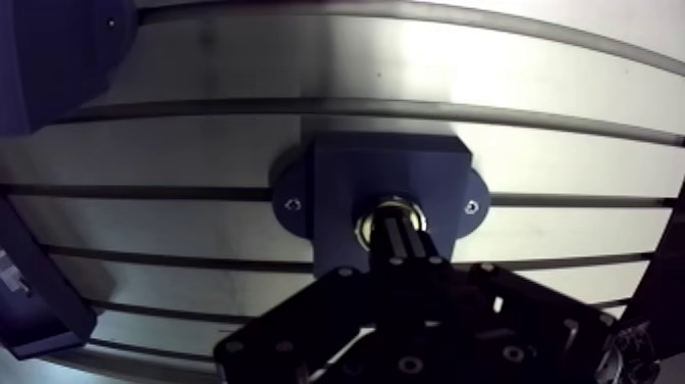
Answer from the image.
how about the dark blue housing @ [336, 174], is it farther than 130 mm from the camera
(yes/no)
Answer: Yes.
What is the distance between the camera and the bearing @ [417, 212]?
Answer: 181 mm.
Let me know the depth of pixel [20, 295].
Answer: 252 mm.
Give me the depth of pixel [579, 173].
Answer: 204 mm.
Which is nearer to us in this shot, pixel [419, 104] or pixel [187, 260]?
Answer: Pixel [419, 104].
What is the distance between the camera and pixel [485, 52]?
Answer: 174 mm.
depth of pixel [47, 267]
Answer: 232 mm.
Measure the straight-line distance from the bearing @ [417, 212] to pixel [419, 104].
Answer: 56 mm.
